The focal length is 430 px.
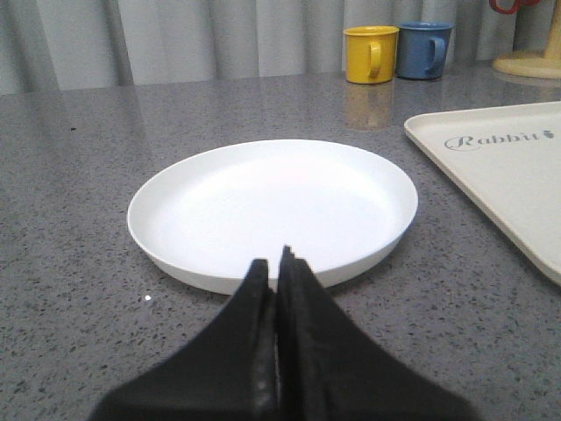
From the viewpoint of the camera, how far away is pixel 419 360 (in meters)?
0.181

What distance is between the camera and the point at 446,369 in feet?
0.578

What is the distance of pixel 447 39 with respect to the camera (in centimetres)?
58.3

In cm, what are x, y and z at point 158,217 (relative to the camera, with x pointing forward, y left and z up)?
(28.9, 8.3, -1.8)

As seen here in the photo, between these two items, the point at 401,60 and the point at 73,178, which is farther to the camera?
the point at 401,60

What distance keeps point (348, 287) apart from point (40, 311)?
15.9 cm

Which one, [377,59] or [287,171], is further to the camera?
[377,59]

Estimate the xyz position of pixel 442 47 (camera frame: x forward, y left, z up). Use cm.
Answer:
(57.1, -21.2, 18.9)

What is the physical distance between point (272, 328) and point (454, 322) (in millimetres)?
134

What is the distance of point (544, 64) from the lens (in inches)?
23.66

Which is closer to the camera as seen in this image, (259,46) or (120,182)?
(120,182)

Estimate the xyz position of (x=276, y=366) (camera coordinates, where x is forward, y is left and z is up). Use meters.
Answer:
(0.089, 0.001, -0.036)

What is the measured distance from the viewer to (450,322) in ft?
0.652

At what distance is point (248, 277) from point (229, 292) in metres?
0.114

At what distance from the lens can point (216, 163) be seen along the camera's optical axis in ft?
1.170

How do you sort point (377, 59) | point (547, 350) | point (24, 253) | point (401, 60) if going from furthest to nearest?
point (401, 60) > point (377, 59) > point (24, 253) > point (547, 350)

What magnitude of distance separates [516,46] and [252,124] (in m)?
0.503

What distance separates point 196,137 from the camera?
45.4 centimetres

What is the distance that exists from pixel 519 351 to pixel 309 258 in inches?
4.33

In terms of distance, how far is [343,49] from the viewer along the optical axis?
2.276 ft

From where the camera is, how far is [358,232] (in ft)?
0.877

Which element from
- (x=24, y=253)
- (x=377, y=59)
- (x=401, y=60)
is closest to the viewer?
(x=24, y=253)
